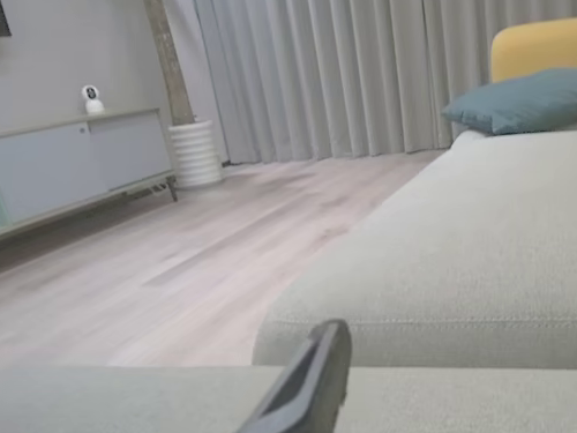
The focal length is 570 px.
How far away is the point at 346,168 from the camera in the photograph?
359.1 centimetres

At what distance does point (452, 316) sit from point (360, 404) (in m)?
0.217

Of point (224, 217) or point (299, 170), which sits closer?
point (224, 217)

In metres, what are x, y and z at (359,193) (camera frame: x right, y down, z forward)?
(0.341, -0.116, 2.843)

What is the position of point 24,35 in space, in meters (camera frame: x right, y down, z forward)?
(-1.149, -0.803, 3.105)

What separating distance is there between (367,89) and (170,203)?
1.466 m

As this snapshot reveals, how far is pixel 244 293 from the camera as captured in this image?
1733 millimetres

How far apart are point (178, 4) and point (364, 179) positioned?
1.788m

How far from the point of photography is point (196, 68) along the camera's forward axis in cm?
419.5

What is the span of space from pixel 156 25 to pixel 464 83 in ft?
5.943

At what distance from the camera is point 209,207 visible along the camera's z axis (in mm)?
3101

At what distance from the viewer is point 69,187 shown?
9.284 ft

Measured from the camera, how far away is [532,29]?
103.75 inches

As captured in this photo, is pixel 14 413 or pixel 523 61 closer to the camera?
pixel 14 413

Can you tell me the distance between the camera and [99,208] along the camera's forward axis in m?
3.577

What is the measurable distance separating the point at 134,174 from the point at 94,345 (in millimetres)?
1660

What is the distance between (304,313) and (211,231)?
1.977m

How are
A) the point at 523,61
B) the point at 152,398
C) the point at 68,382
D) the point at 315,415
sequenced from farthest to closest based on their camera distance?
the point at 523,61, the point at 68,382, the point at 152,398, the point at 315,415

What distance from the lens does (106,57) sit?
3521 mm

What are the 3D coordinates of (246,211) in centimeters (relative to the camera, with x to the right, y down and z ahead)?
(-18.3, -1.6, 283.8)

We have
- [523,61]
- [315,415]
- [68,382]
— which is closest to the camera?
[315,415]

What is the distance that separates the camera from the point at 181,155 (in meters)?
3.631

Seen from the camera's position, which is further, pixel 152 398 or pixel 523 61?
pixel 523 61
